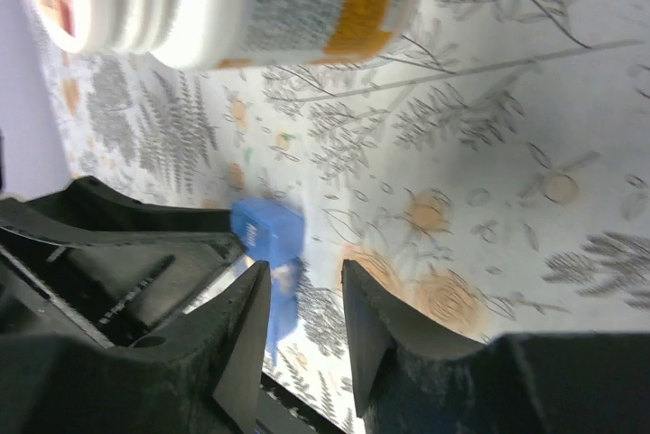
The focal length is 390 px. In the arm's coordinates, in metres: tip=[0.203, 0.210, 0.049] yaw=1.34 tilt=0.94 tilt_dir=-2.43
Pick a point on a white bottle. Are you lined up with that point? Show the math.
White bottle: at (199, 33)
Going straight down, the gripper lands at: (380, 236)
Offset right in the picture ≈ 0.004 m
Offset up in the picture ≈ 0.079 m
Picture right, in the arm's axes = (cos(yaw), sin(yaw)) = (cos(1.34), sin(1.34)) = (0.229, 0.973)
Picture up, in the arm's axes = (-sin(yaw), cos(yaw)) = (-0.973, 0.229)
Move = offset right × picture right + offset up × picture up = 0.004 × (0.229, 0.973) + 0.079 × (-0.973, 0.229) = (-0.076, 0.022) m
Goal = tip + move = (0.203, 0.210) + (-0.076, 0.022) = (0.127, 0.232) m
Length of the move = √((-0.076)² + 0.022²) = 0.079 m
Lined up (within 0.02 m)? 0.079 ≥ 0.02, so no
